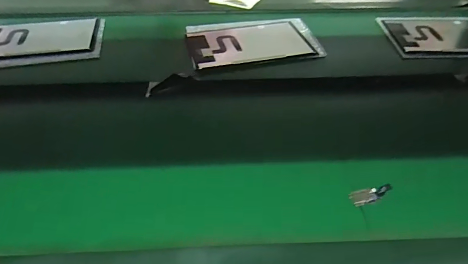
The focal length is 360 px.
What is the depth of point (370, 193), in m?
0.48
